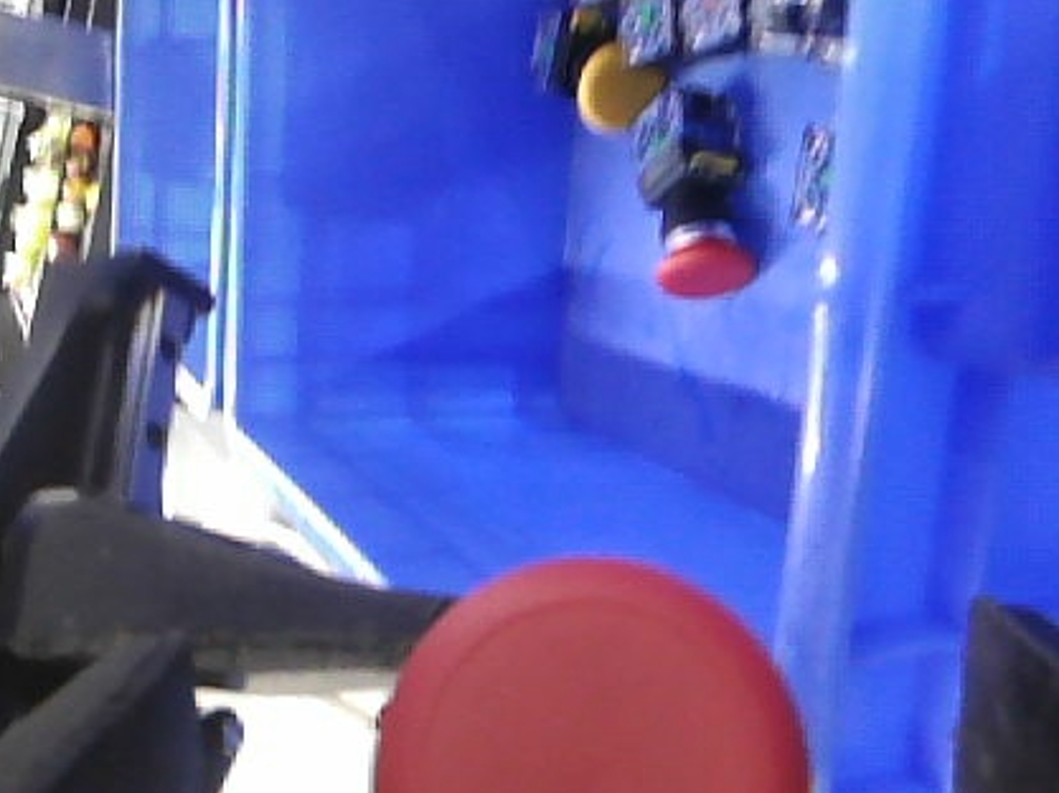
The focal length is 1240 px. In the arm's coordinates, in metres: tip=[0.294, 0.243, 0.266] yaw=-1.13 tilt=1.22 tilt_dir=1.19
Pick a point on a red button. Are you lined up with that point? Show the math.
Red button: at (592, 768)
Where the gripper would land if lowered vertically: (578, 713)
Error right in the image ~ 0.004 m
Error up in the image ~ -0.005 m
Image right, in the arm's axes = (cos(yaw), sin(yaw)) = (cos(-1.13), sin(-1.13)) = (0.427, -0.904)
Image up, in the arm's axes = (-sin(yaw), cos(yaw)) = (0.904, 0.427)
Move = error right * image right + error up * image up = 0.004 * (0.427, -0.904) + (-0.005) * (0.904, 0.427) = (-0.003, -0.006) m
Goal = tip + move = (0.294, 0.243) + (-0.003, -0.006) = (0.291, 0.237) m
Length of the move = sqrt((-0.003)**2 + (-0.006)**2) = 0.007 m
Lined up (within 0.02 m)? 0.007 < 0.02, so yes
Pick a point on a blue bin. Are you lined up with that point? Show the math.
Blue bin: at (874, 420)
Where the gripper would land if lowered vertically: (578, 713)
Error right in the image ~ -0.014 m (measured in the arm's xy plane; from this camera angle, the point appears right of the landing spot)
Error up in the image ~ 0.042 m
Image right, in the arm's axes = (cos(yaw), sin(yaw)) = (cos(-1.13), sin(-1.13)) = (0.427, -0.904)
Image up, in the arm's axes = (-sin(yaw), cos(yaw)) = (0.904, 0.427)
Move = error right * image right + error up * image up = -0.014 * (0.427, -0.904) + 0.042 * (0.904, 0.427) = (0.032, 0.031) m
Goal = tip + move = (0.294, 0.243) + (0.032, 0.031) = (0.326, 0.274) m
Length of the move = sqrt(0.032**2 + 0.031**2) = 0.045 m
Lined up (within 0.02 m)? 0.045 >= 0.02, so no
